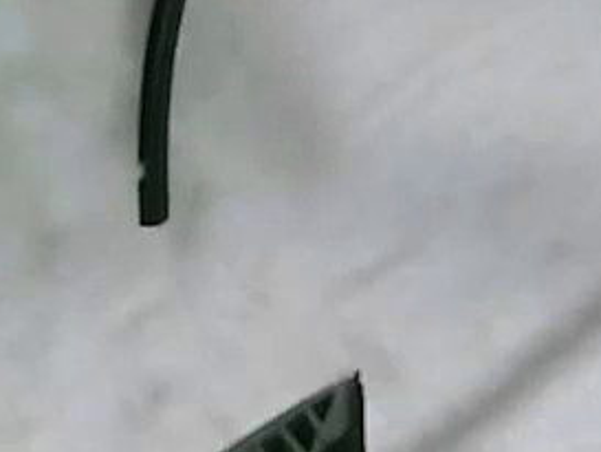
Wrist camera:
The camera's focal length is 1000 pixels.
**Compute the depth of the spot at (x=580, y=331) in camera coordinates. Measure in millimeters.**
It's 163 mm away.

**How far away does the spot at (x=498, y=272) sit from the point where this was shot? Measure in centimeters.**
16.1 cm or so.

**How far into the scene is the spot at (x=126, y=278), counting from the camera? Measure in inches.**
Somewhere near 6.2 in.

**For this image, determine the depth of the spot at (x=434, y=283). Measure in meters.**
Roughly 0.162 m from the viewpoint.

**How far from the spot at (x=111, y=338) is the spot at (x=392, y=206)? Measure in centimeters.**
About 4.8 cm, straight-line.

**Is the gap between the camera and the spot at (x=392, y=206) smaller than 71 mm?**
No

